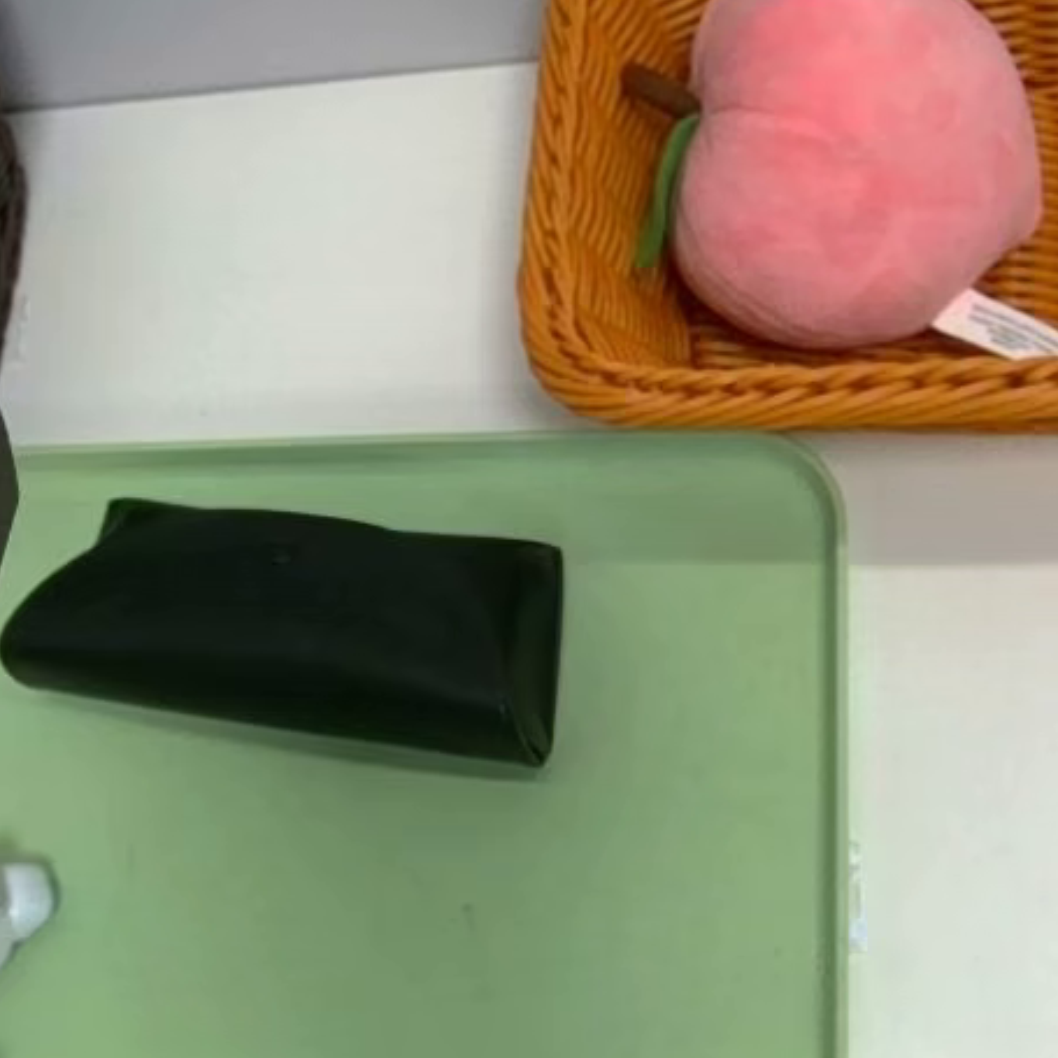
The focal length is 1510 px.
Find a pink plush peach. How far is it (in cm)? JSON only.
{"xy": [859, 187], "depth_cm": 41.1}
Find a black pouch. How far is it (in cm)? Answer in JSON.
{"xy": [301, 622], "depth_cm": 45.4}
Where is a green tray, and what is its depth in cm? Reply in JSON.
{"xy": [403, 1047], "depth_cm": 43.4}
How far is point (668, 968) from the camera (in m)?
0.42
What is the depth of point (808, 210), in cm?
41.5
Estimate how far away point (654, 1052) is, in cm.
41.7
